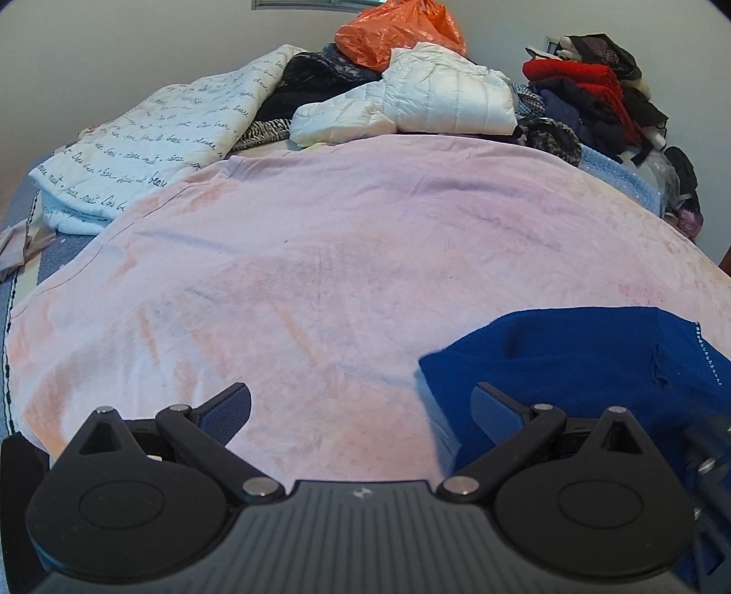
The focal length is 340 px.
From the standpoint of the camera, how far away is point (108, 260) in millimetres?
299

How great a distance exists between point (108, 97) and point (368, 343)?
1.834m

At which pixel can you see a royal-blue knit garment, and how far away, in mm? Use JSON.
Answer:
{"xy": [580, 360], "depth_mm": 236}

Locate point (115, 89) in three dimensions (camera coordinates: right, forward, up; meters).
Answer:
(-1.213, 1.094, 1.051)

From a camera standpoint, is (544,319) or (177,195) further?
(177,195)

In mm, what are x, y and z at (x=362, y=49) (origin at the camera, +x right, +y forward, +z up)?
(1, 708, 661)

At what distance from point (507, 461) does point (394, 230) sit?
292 millimetres

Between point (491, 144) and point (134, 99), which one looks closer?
point (491, 144)

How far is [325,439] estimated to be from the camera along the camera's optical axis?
0.190 m

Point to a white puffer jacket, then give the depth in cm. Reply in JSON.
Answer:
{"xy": [424, 95], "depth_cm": 59.3}

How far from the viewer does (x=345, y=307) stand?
0.262m

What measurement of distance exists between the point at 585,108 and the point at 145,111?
5.785 ft

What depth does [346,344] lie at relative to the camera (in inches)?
9.44

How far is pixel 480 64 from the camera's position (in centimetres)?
208.3

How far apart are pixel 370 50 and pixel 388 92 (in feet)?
0.738

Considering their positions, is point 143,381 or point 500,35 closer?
point 143,381

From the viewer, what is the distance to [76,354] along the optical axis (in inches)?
7.34

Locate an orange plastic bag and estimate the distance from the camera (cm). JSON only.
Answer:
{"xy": [397, 32], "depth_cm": 69.2}

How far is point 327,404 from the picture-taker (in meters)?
0.207

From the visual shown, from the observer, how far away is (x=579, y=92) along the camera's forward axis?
116.3cm

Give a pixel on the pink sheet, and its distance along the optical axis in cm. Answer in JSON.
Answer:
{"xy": [319, 255], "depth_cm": 28.6}
